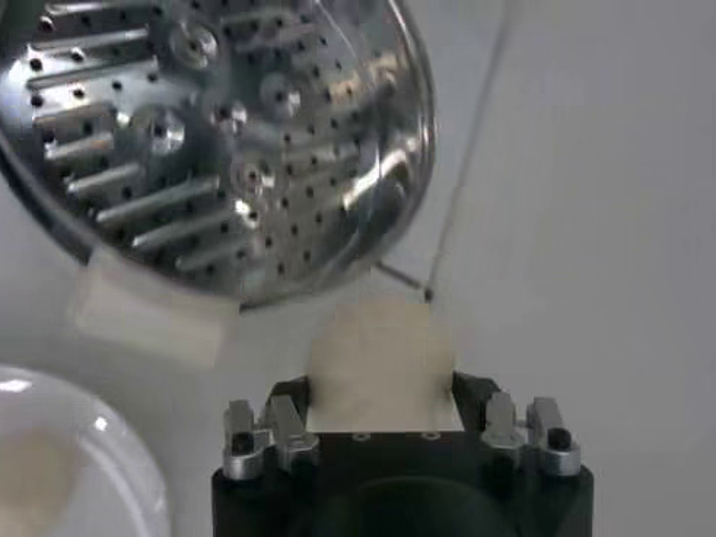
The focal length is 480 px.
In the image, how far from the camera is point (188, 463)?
0.449 metres

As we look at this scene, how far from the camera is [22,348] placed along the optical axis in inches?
15.62

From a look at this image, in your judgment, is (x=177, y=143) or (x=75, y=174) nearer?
(x=75, y=174)

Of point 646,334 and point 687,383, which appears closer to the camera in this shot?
point 687,383

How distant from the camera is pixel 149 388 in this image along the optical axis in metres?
0.441

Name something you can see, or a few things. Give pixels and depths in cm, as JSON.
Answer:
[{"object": "steamer", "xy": [191, 139], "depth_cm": 34.9}]

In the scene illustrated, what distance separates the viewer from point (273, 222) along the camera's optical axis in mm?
374

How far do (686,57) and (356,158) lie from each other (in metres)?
0.359

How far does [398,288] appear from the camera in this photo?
603 mm

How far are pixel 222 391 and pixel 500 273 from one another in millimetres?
332

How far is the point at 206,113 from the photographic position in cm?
35.8

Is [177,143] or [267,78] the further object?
[267,78]

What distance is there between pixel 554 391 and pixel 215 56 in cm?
40.4

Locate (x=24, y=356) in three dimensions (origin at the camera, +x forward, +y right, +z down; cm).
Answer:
(39.7, -27.7, 7.3)

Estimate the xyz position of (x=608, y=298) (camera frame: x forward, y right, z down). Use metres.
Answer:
(0.434, 0.229, 0.027)

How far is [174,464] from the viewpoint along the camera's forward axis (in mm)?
443

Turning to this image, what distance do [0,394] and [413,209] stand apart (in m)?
0.348

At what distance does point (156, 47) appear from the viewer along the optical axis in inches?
13.59
